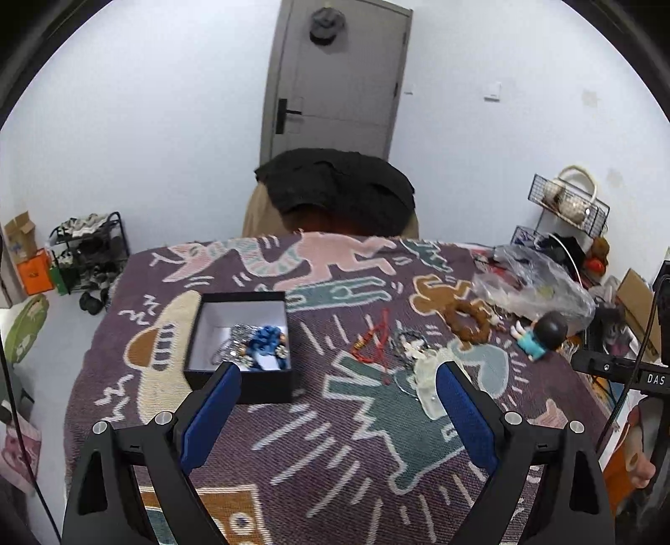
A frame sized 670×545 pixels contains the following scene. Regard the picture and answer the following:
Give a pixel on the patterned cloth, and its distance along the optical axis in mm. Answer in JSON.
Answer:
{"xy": [335, 440], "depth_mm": 222}

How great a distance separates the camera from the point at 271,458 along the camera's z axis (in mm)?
197

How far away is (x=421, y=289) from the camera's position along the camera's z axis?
0.453 meters

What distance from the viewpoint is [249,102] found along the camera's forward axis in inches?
46.13

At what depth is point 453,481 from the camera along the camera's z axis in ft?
0.616

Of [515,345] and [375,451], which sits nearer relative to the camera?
[375,451]

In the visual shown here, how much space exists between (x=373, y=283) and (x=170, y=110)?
160.6cm

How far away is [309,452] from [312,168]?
666 mm

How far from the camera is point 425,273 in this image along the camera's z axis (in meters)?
0.503

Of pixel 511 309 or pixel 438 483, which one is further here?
pixel 511 309

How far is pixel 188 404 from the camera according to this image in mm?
73

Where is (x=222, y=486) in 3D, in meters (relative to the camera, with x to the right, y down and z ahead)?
(-0.102, 0.173, 0.163)

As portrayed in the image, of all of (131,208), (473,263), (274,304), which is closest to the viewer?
(274,304)

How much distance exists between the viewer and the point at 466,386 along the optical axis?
8.7 cm

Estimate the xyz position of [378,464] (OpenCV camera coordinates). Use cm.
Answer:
(4.0, 16.6, 20.5)

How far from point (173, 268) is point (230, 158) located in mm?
1295

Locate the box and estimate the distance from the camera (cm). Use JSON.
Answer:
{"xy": [242, 340], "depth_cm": 30.0}

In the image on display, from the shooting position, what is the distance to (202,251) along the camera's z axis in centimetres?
43.5

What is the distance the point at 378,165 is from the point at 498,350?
25.24 inches
